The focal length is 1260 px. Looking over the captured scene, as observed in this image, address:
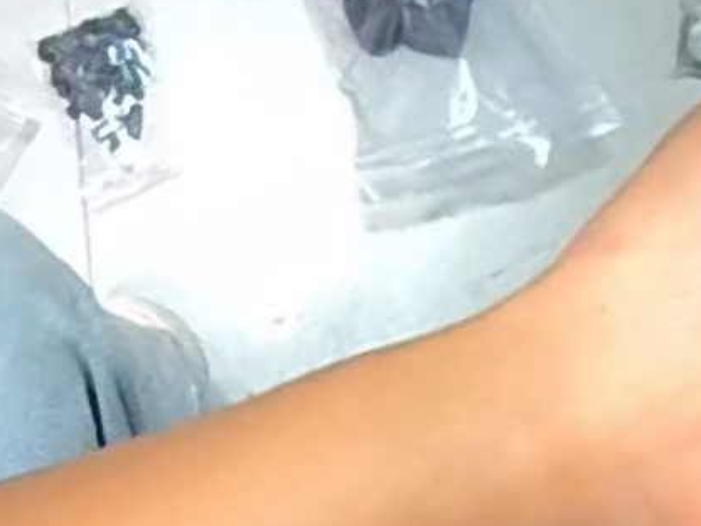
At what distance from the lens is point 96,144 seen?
66.8 centimetres

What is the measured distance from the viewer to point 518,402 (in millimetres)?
165

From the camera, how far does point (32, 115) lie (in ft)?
2.16

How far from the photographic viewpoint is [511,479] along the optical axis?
0.16 meters

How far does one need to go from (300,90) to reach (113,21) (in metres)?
0.11

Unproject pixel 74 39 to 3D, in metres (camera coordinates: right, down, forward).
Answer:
(-0.150, -0.121, 0.667)

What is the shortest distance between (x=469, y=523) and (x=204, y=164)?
20.70 inches

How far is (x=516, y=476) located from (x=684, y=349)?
26 mm

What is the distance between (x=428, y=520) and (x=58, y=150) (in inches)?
21.03

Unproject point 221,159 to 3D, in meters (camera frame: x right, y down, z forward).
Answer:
(-0.070, -0.056, 0.674)

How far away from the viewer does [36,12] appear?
667 millimetres

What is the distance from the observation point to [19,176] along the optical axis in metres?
0.66

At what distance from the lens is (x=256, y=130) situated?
67.4 centimetres

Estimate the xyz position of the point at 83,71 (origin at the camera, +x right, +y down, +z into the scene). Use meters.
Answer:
(-0.145, -0.104, 0.667)

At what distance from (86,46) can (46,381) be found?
45.8 centimetres

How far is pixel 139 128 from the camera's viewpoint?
2.203ft

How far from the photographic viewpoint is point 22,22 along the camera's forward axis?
666 mm
